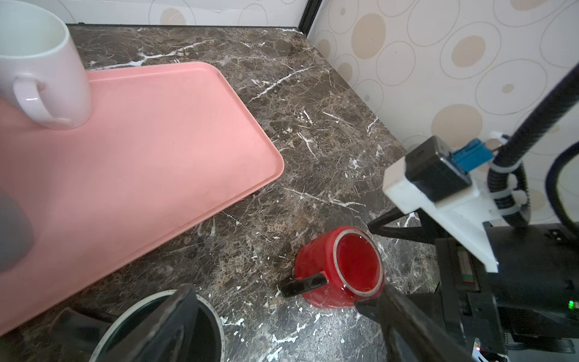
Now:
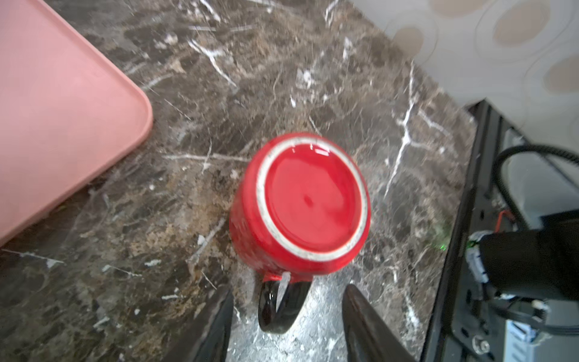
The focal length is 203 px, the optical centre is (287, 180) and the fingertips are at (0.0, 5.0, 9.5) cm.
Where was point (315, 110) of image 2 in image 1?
[358, 182]
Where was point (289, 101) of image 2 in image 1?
[344, 174]
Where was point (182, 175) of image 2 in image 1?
[290, 199]
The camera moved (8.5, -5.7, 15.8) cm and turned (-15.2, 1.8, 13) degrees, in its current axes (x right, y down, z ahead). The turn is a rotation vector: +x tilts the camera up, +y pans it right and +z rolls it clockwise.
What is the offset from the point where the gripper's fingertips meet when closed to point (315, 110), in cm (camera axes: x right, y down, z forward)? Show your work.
Same point in image 1: (358, 182)
Lens distortion: small
Corrected for the turn = (358, 182) rotated by (15.2, -1.8, -13) degrees = (346, 112)
Disparity in x = 346 - 315 = 31 px
Pixels from centre = 346 - 287 = 59 px
Depth = (focal length * move right - pixels from centre * move ahead) / disparity = (203 * 8.5 - 59 * 15.8) / 31 = (1725.5 - 932.2) / 31 = 793.3 / 31 = 25.6 cm
Right of the camera ~ 3.6 cm
Down from the camera ~ -8.4 cm
Offset = (right, down, depth) - fingertips = (3.6, -8.4, 25.6) - (0.0, 5.0, 9.5) = (3.6, -13.4, 16.1) cm
Would the fingertips close on that exact spot? no
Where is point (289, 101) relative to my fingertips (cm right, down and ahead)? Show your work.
Same point in image 1: (344, 174)
Lens distortion: small
Corrected for the turn = (344, 174) rotated by (15.2, -1.8, -13) degrees = (331, 106)
Disparity in x = 331 - 289 = 42 px
Pixels from centre = 331 - 287 = 44 px
Depth = (focal length * move right - pixels from centre * move ahead) / disparity = (203 * 8.5 - 44 * 15.8) / 42 = (1725.5 - 695.2) / 42 = 1030.3 / 42 = 24.5 cm
Right of the camera ~ 0.3 cm
Down from the camera ~ -9.0 cm
Offset = (right, down, depth) - fingertips = (0.3, -9.0, 24.5) - (0.0, 5.0, 9.5) = (0.3, -14.0, 15.0) cm
Would the fingertips close on that exact spot? no
